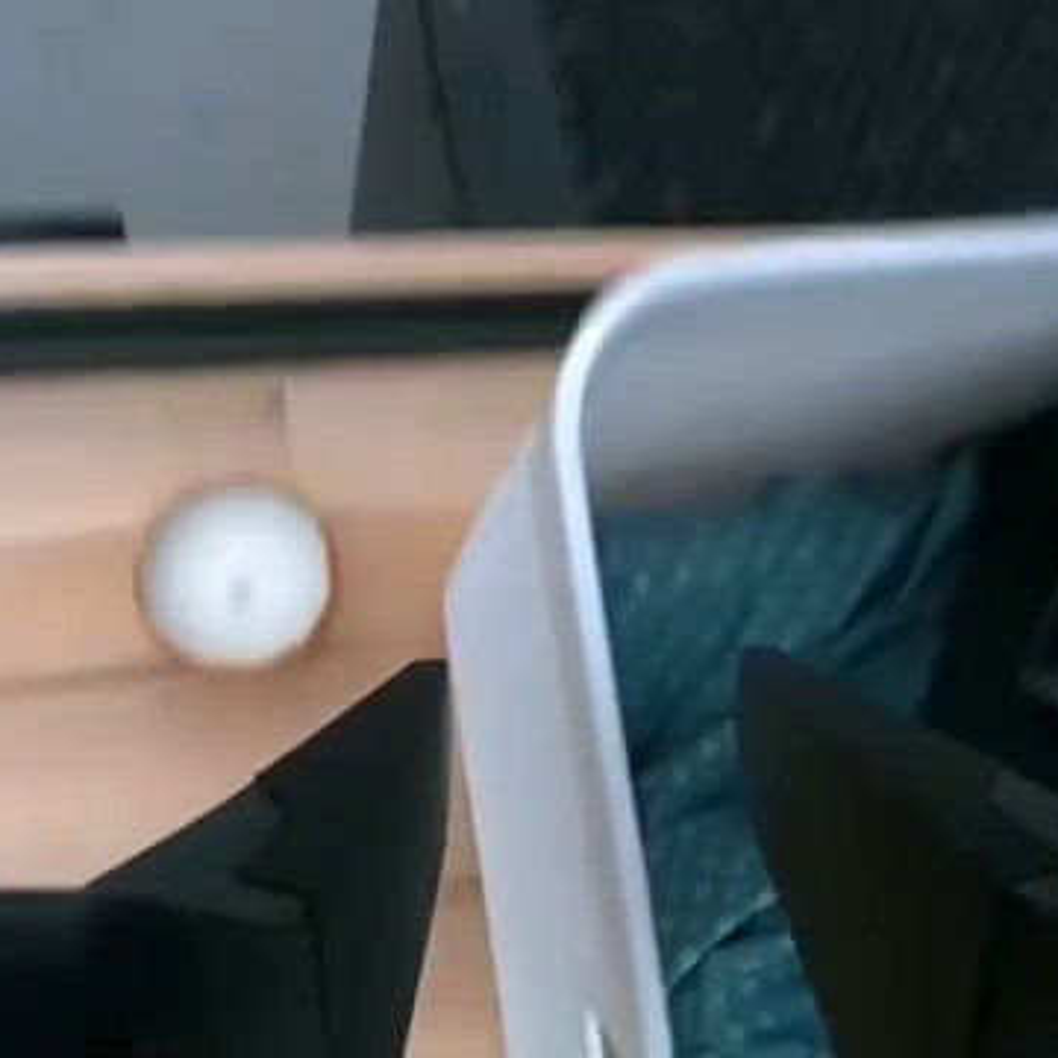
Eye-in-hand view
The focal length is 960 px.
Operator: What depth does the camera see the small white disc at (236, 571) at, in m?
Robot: 0.282 metres
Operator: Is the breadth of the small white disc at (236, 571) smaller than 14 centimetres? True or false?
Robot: true
